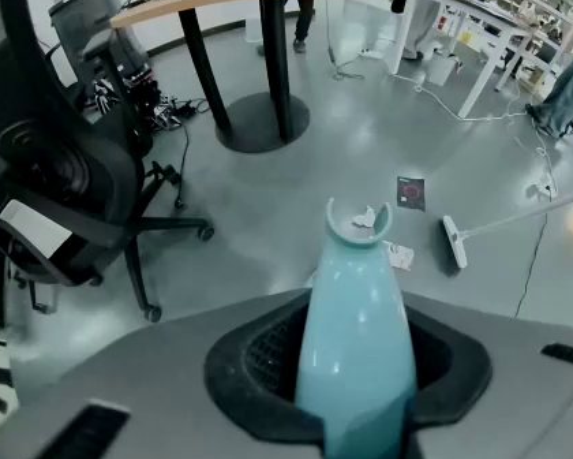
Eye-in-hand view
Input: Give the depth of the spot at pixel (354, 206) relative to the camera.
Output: The spot at pixel (354, 206) sits about 87.8cm away.
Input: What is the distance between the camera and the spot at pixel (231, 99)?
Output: 130.9cm from the camera.
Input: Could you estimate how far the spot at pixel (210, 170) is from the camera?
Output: Estimated at 106.9cm.
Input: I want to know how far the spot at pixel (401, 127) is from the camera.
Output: I'd say 102.2cm.
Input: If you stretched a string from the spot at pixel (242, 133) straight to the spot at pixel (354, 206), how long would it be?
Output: Best guess: 77.6cm.
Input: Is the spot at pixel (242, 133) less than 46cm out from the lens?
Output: Nope.
